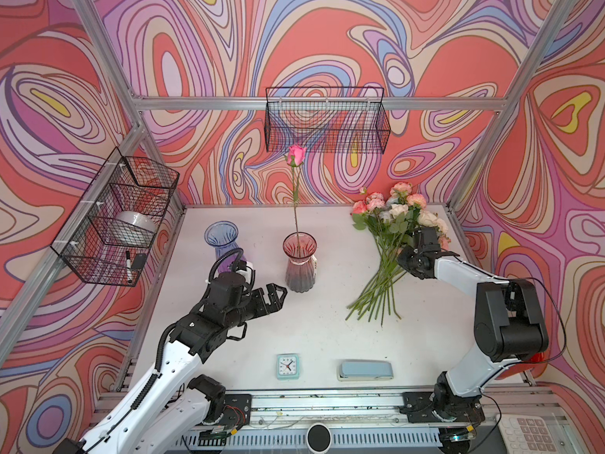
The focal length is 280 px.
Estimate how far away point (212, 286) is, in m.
0.56
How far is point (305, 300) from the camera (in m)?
0.95
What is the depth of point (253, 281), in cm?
65.4
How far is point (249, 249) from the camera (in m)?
1.10
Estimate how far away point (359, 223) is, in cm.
116.6
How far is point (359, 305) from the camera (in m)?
0.93
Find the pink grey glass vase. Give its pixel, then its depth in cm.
(299, 247), 89.3 cm
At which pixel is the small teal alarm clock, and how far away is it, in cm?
(285, 362), 80.5 cm
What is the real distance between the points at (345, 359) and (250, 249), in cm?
52.4
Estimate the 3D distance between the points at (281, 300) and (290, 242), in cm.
21.0
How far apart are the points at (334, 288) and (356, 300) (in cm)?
8.5
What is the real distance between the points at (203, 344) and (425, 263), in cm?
54.4
